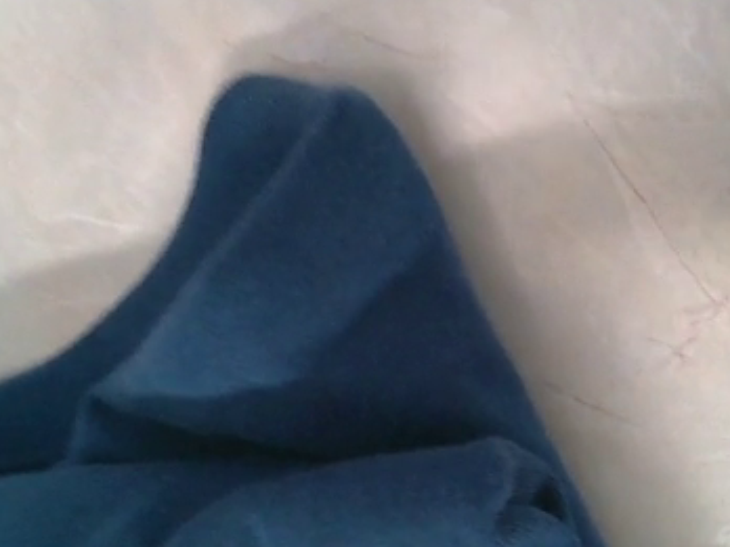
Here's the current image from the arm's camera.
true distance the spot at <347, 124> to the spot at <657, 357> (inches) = 2
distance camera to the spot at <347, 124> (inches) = 5
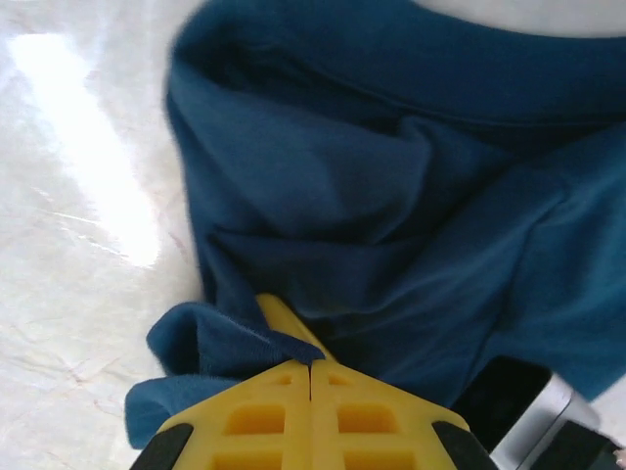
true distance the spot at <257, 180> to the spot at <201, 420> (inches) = 3
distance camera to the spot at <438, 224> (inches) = 5
